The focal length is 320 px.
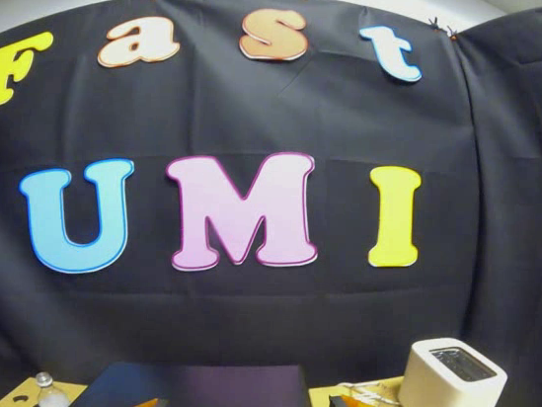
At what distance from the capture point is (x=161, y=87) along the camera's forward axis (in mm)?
750

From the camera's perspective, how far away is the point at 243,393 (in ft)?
1.124

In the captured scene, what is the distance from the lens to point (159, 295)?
706mm

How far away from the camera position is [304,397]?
339 mm

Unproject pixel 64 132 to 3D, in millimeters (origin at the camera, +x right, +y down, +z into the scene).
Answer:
(-505, -238, 687)

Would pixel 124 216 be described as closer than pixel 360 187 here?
Yes

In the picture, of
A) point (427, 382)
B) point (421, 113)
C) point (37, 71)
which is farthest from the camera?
point (421, 113)

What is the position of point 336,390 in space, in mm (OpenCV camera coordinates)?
(161, 475, 606)

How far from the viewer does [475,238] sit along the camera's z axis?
3.000 ft

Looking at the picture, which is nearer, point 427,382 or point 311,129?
point 427,382

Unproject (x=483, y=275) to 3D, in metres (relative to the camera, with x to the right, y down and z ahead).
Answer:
(0.704, 0.220, 0.874)

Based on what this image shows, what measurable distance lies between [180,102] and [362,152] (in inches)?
19.33

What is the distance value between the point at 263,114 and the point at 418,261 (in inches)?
24.39

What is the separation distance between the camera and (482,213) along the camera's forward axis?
912 millimetres

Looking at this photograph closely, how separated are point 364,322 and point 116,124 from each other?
2.844 feet

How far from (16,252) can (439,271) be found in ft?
3.901

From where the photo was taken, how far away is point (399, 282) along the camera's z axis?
0.826 m

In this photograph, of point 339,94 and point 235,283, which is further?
point 339,94

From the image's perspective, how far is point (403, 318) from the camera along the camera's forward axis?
0.816 meters

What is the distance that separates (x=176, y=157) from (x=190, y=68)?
0.287 meters

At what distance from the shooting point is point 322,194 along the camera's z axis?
809 mm

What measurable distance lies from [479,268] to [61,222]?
4.039ft

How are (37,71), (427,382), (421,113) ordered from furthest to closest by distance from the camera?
(421,113)
(37,71)
(427,382)
